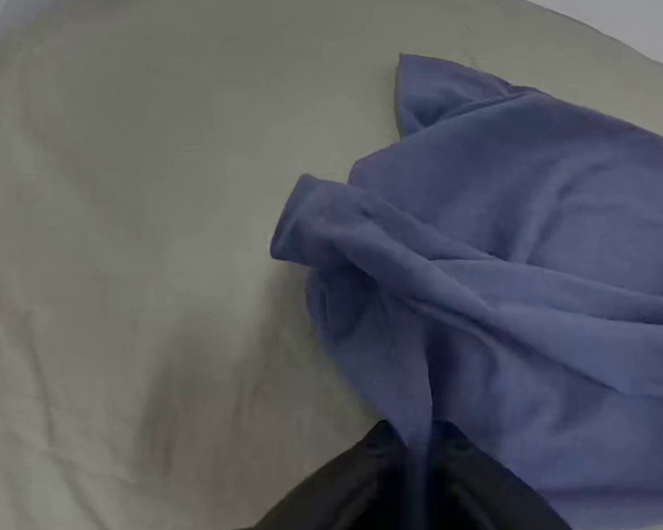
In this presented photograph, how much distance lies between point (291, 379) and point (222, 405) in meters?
0.028

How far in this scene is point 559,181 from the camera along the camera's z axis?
0.180 metres

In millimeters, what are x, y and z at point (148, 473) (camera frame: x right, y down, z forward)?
(-72, 74, 112)

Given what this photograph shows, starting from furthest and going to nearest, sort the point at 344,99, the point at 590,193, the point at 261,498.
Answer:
the point at 344,99 > the point at 590,193 > the point at 261,498

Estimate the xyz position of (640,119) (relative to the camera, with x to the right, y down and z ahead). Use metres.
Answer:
(0.340, -0.176, 0.288)

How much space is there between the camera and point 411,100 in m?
0.217

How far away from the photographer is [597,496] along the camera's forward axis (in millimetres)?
104

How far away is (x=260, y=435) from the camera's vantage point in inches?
4.77

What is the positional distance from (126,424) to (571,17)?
96.8cm

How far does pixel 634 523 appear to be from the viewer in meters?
0.094

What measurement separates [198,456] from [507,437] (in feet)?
0.378

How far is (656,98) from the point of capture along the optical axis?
0.349 meters

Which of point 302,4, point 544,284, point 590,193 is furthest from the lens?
point 302,4

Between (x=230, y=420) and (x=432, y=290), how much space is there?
89 millimetres

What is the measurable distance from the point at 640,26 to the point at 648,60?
152mm

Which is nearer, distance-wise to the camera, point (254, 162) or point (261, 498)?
point (261, 498)

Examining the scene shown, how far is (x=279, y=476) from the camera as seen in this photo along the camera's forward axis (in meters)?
0.113

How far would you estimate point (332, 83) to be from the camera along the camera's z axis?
0.248 meters

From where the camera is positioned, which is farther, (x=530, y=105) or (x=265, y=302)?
(x=530, y=105)

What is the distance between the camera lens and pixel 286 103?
230 mm

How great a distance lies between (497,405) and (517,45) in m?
0.430

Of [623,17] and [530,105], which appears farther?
[623,17]

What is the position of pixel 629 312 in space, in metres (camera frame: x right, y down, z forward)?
(0.146, 0.024, 0.137)
